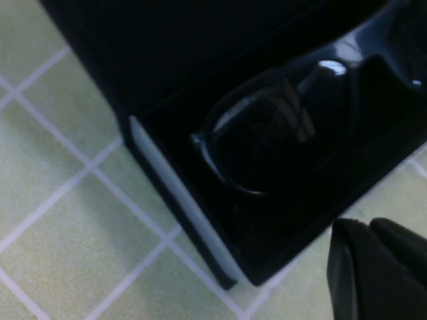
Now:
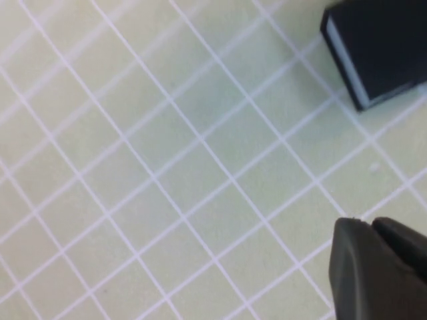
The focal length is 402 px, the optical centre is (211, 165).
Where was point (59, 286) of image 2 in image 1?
out of view
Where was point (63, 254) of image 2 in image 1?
out of view
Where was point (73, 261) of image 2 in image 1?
out of view
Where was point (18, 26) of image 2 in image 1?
out of view
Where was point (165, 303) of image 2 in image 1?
out of view
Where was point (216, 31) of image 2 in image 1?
out of view
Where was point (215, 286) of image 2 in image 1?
out of view
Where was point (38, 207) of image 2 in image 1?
out of view
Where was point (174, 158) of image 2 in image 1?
out of view
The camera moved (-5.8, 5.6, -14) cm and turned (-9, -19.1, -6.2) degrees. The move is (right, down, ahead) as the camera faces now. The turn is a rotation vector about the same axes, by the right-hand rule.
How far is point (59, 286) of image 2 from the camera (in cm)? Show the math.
Same point in image 1: out of view, so can't triangulate
Estimated depth ≈ 33.4 cm
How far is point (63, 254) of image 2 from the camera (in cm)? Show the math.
Same point in image 1: out of view, so can't triangulate
Estimated depth ≈ 33.5 cm
